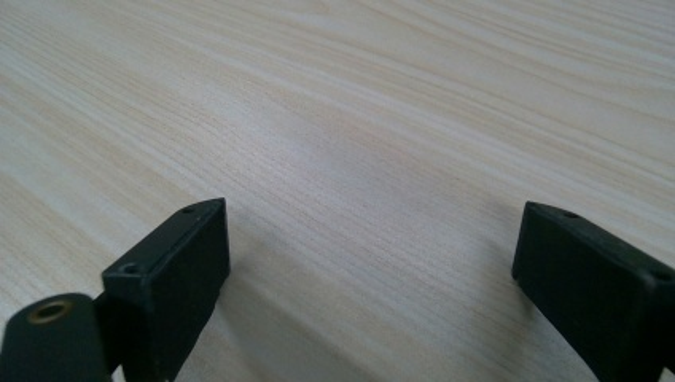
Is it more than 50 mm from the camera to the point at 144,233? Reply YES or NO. YES
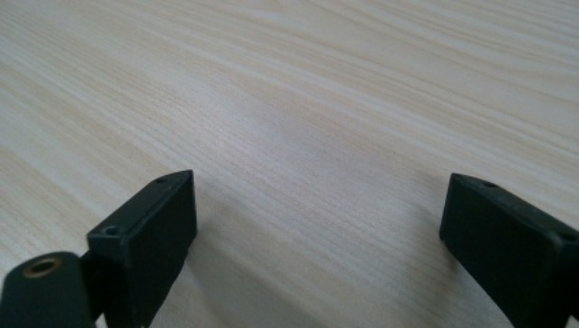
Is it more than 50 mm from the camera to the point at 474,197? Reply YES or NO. YES
